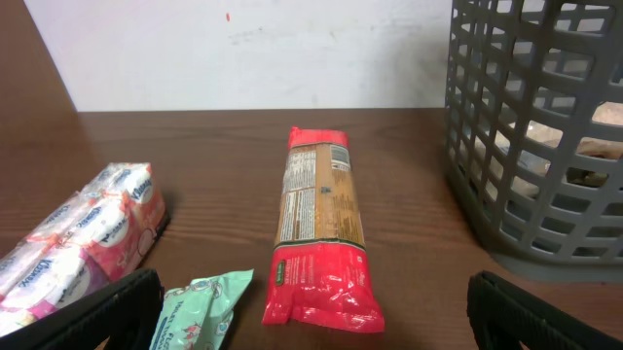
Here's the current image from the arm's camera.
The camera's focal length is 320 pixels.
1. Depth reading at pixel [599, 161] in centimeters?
Around 18.7 cm.
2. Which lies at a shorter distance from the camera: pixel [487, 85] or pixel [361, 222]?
Pixel [487, 85].
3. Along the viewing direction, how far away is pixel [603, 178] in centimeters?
Around 20.4 cm.
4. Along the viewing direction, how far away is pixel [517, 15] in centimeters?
Around 20.0 cm.
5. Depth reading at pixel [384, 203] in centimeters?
Around 37.4 cm.
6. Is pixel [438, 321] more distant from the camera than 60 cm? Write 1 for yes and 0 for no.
0
